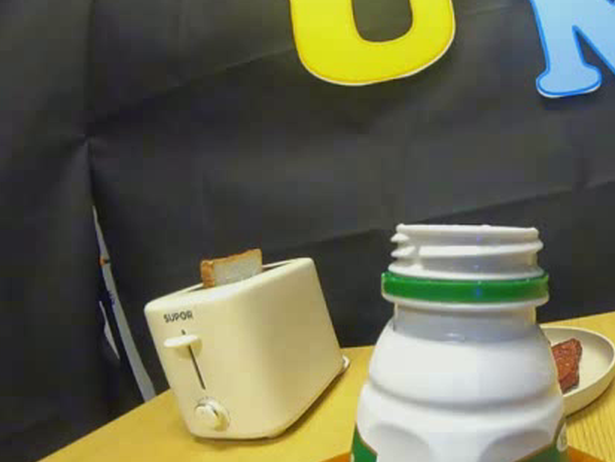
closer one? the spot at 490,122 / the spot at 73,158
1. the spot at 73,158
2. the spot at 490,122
2
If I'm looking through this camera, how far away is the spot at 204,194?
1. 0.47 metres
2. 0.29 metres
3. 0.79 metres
3
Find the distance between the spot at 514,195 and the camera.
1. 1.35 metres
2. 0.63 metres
2
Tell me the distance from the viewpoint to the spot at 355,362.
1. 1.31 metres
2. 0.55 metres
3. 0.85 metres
2
